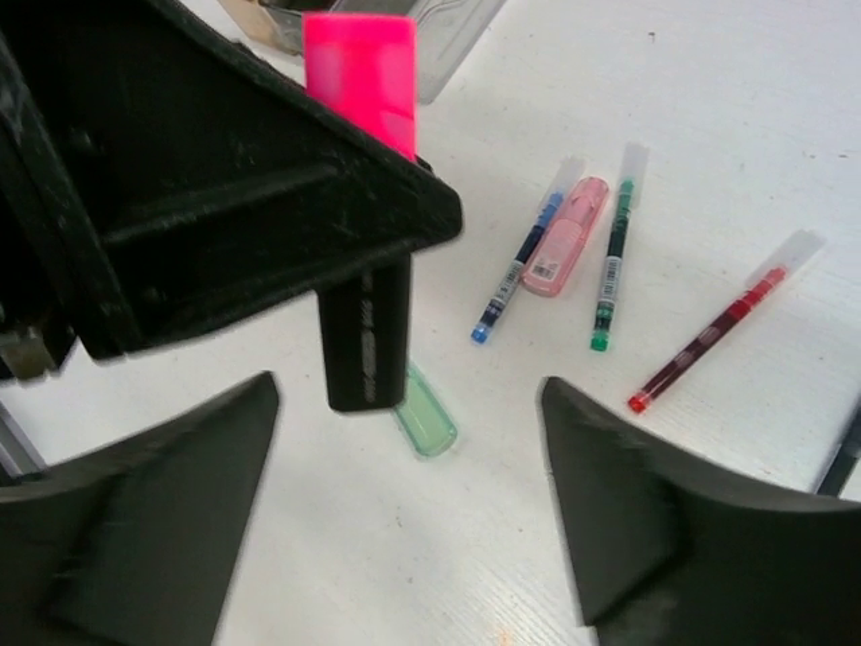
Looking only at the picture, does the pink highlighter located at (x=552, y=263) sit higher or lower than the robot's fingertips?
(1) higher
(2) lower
1
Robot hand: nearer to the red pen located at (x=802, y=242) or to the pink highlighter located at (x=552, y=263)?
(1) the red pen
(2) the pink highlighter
2
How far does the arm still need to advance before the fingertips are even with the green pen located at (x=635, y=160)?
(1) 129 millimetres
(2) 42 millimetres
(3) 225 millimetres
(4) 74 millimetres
3
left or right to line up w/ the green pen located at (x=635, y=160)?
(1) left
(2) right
2
